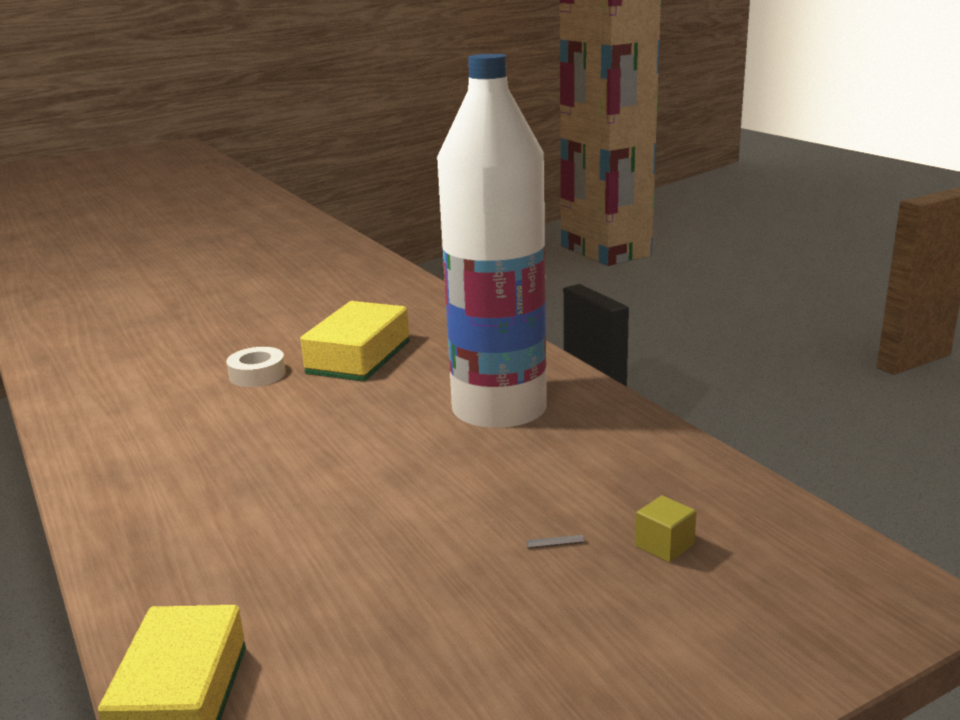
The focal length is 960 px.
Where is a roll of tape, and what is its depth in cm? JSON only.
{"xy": [256, 366], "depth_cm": 94.4}
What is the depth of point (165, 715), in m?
0.507
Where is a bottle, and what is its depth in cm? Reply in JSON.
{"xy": [494, 254], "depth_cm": 78.2}
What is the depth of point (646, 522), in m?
0.660
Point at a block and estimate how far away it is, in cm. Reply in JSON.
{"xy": [665, 528], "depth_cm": 64.9}
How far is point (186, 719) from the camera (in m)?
0.508
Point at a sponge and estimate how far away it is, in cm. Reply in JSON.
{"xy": [355, 341], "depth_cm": 93.5}
